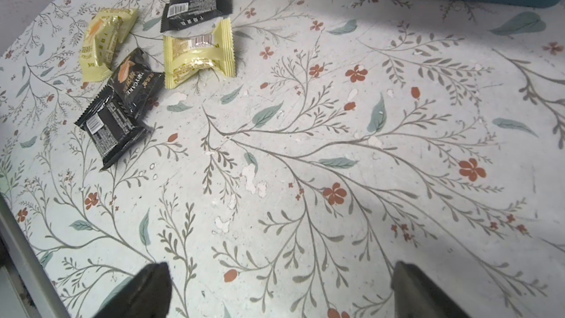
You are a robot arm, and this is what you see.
TCP to the black packet near (204, 4) along tool axis: 29.5 cm
Own-frame vertical TCP shift toward the yellow crinkly packet near (207, 51): up
pre-approach fingertip alignment for the black packet near (204, 4): left: 9.2 cm, up: 4.7 cm
TCP to the yellow crinkly packet near (207, 51) along tool axis: 21.4 cm
the yellow crinkly packet near (207, 51) left/right from fingers: left: 7.3 cm
